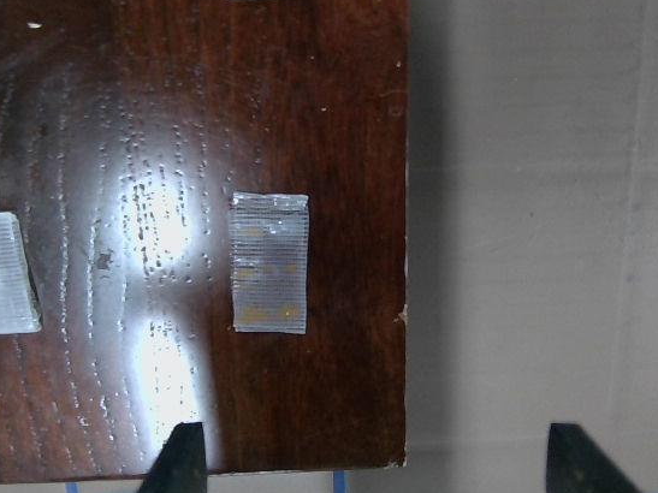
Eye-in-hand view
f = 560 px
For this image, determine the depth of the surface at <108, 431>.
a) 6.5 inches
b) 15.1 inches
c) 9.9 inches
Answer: c) 9.9 inches
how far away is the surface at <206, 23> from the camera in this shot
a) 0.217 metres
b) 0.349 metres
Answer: a) 0.217 metres
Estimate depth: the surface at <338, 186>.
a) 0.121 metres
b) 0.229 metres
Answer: b) 0.229 metres
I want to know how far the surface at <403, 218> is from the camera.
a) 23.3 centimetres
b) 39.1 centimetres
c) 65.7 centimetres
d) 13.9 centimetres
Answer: a) 23.3 centimetres
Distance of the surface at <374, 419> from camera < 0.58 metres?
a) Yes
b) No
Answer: a) Yes
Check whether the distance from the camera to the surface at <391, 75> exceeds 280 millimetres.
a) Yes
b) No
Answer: b) No
